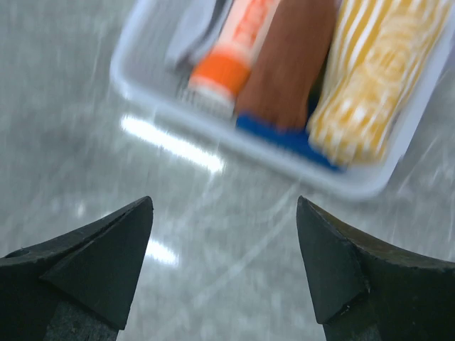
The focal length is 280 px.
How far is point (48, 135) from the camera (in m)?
0.447
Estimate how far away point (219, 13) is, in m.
0.364
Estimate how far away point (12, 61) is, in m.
0.465
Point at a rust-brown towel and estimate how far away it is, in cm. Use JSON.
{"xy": [274, 96], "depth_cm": 29.9}
